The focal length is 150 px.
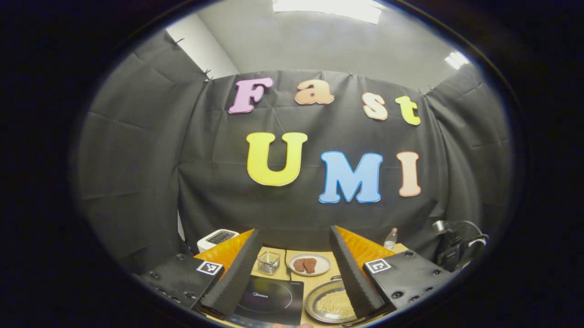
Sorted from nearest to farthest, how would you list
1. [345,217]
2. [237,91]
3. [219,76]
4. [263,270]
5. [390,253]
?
[390,253] → [263,270] → [345,217] → [237,91] → [219,76]

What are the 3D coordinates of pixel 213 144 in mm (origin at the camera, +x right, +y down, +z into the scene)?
(-523, -156, 861)

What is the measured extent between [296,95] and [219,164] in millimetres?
720

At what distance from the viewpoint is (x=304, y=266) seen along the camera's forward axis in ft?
1.813

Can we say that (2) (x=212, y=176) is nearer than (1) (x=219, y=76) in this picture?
Yes

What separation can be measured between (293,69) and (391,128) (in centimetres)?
89.9

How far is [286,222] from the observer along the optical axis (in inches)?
29.92

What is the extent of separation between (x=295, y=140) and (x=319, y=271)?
0.807m

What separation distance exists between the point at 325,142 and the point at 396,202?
24.40 inches

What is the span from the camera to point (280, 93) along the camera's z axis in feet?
2.924

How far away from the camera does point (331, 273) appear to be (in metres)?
0.498

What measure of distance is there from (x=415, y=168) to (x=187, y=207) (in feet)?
5.270

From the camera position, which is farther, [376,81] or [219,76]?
[219,76]

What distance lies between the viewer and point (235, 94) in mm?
919

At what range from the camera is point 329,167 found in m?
0.768

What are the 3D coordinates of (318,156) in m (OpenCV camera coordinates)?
(0.143, -0.052, 0.786)

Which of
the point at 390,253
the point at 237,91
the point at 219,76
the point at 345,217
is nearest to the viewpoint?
the point at 390,253

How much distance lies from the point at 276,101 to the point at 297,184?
0.623 m

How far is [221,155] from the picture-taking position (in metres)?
0.839

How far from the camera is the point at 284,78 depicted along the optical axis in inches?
36.08

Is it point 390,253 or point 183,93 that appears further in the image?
point 183,93

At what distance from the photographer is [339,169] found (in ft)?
2.497

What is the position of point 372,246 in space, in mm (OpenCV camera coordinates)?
(68, 78, 91)
